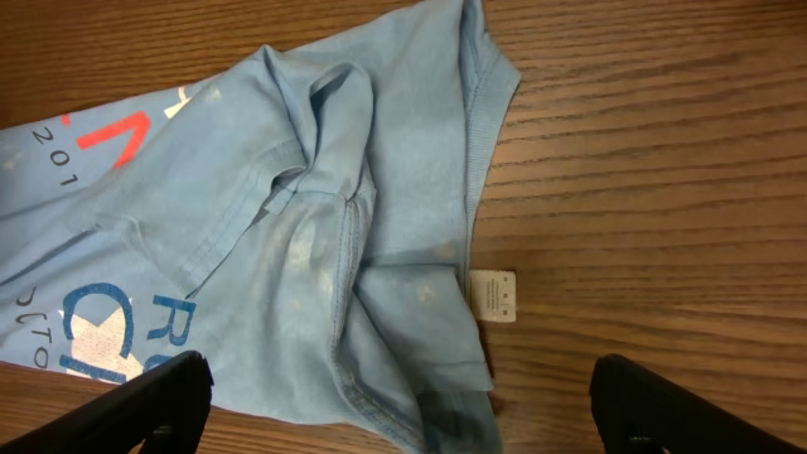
Where is the white tag @ (492, 283) left-right relative to the gripper fingers, and how far (metres)? Answer in JSON. Use signs: + is right.
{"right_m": 0.048}
I need to center on the blue cloth @ (240, 207). Shift left or right? Answer in JSON.
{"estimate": "left"}
remaining gripper advance to the white tag @ (492, 283) (metres)? Answer in JSON.
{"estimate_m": 0.110}
